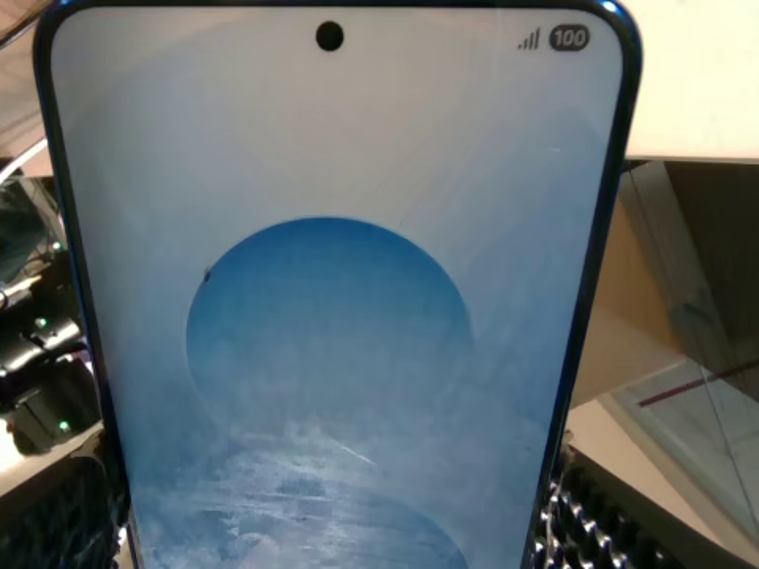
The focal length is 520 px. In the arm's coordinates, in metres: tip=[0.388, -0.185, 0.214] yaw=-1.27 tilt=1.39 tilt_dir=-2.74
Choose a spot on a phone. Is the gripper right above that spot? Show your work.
Phone: pixel (337, 165)
Where the gripper would land: (331, 466)
Gap right in the image ~ 0.027 m
Gap up in the image ~ 0.012 m
Image right, in the arm's axes = (cos(yaw), sin(yaw)) = (cos(-1.27), sin(-1.27)) = (0.296, -0.955)
Image up, in the arm's axes = (-sin(yaw), cos(yaw)) = (0.955, 0.296)
Move = gap right * image right + gap up * image up = 0.027 * (0.296, -0.955) + 0.012 * (0.955, 0.296) = (0.019, -0.022) m
Target = tip + move = (0.388, -0.185) + (0.019, -0.022) = (0.407, -0.207) m
Length of the move = sqrt(0.019**2 + (-0.022)**2) = 0.029 m
Lined up (within 0.02 m)? 0.029 >= 0.02, so no
